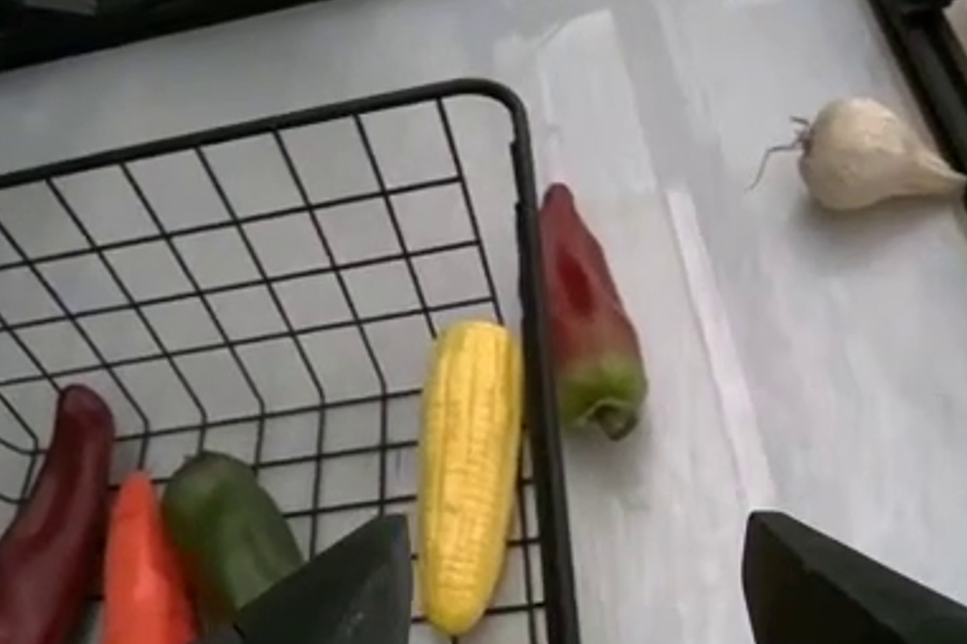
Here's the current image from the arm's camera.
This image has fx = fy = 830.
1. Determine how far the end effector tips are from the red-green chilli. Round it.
22 cm
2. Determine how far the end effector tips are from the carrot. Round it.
24 cm
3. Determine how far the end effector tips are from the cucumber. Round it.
22 cm
